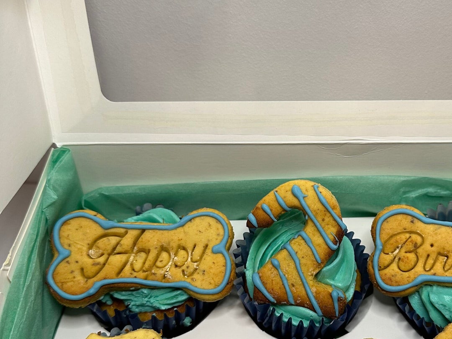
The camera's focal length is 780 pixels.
Hey, how wide's the number 2 shaped biscuit located at (301, 249)? Roughly is fine. Spell it out.
Forty millimetres.

What is the depth value of the number 2 shaped biscuit located at (301, 249)? Roughly is fine. Spell it out.
Three hundred forty-two millimetres.

